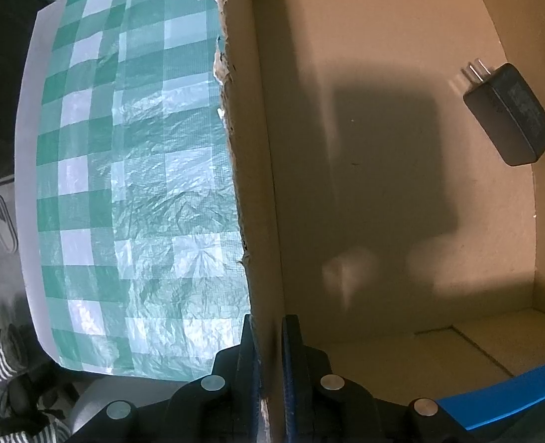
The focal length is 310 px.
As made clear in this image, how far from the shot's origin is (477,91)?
6.54 inches

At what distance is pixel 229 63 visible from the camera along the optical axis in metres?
0.089

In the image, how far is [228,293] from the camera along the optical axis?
0.205m

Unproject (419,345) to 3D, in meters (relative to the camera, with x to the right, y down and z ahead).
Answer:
(0.100, 0.082, 0.176)

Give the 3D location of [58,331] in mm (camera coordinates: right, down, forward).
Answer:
(-198, 98, 217)

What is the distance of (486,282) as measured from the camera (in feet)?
0.627

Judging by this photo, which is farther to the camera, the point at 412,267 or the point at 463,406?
the point at 412,267

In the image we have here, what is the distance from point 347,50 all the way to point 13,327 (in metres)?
0.959

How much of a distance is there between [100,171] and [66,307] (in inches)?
4.83

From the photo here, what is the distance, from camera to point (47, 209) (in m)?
0.214

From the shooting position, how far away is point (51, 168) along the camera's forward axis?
21.3 cm

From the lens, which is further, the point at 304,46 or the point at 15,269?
the point at 15,269

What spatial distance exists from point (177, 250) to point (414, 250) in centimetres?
16.6

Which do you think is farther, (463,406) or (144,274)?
(144,274)

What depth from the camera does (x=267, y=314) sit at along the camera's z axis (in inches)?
4.42

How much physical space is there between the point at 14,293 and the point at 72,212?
51.93 inches

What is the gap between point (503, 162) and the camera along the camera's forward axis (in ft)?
0.615

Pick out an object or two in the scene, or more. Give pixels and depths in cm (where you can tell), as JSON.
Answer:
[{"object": "cardboard box", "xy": [258, 207]}, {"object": "black plug adapter", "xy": [511, 112], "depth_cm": 14.6}]
